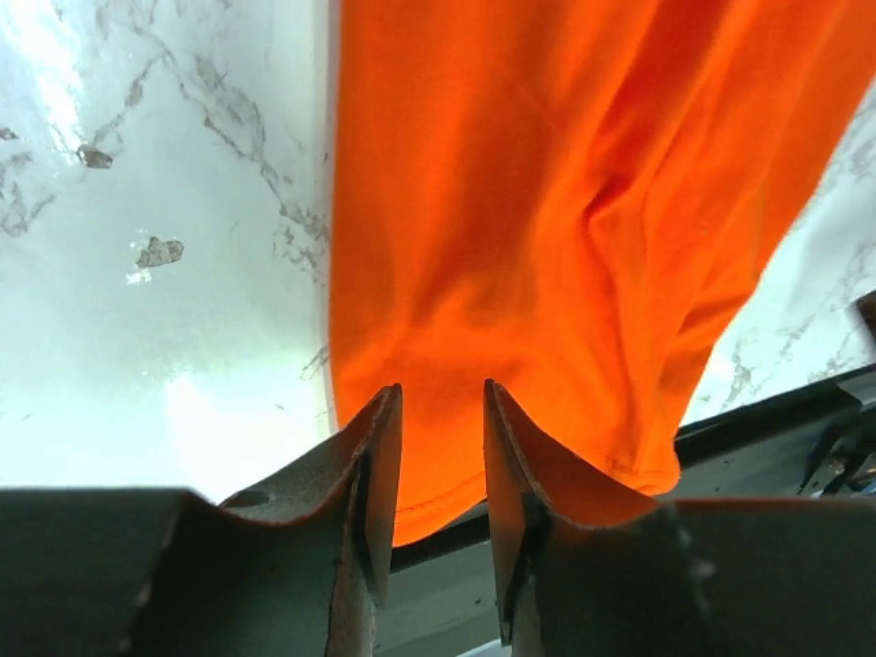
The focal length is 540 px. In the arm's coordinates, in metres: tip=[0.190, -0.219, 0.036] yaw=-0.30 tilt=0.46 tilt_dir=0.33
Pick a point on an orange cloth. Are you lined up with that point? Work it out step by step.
Orange cloth: at (572, 178)
Spot straight below the gripper: (412, 351)
Offset right in the image ≈ 0.049 m
Offset up in the image ≈ 0.049 m
Image right, in the arm's axes = (cos(yaw), sin(yaw)) = (cos(-0.30), sin(-0.30)) = (0.955, -0.296)
Image up, in the arm's axes = (-sin(yaw), cos(yaw)) = (0.296, 0.955)
Move = offset right × image right + offset up × image up = 0.049 × (0.955, -0.296) + 0.049 × (0.296, 0.955) = (0.061, 0.032) m
Target = tip + move = (0.190, -0.219) + (0.061, 0.032) = (0.251, -0.187) m
Length of the move = √(0.061² + 0.032²) = 0.069 m
Lined up (within 0.02 m)? 0.069 ≥ 0.02, so no
